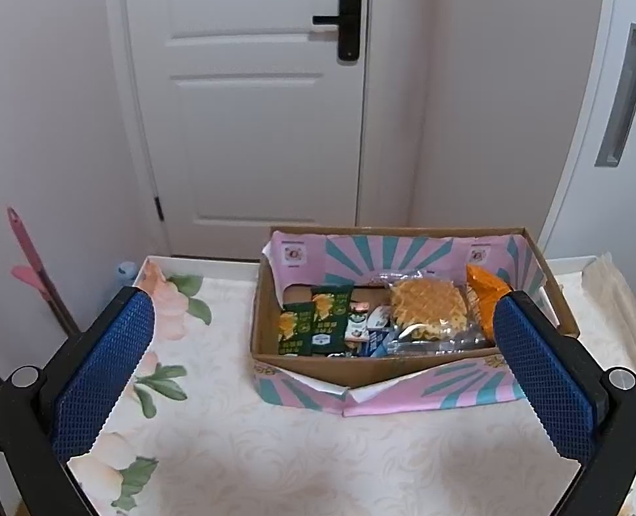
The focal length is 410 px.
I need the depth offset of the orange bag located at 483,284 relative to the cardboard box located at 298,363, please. Looks like 8.5 cm.
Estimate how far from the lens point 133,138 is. Roughly 127.0 cm.
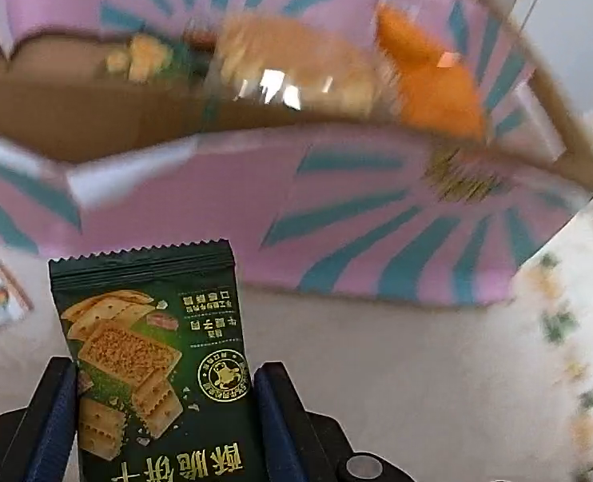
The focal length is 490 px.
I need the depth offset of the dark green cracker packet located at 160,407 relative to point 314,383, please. Looks like -10.2 cm.
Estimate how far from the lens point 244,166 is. Roughly 16.4 cm.
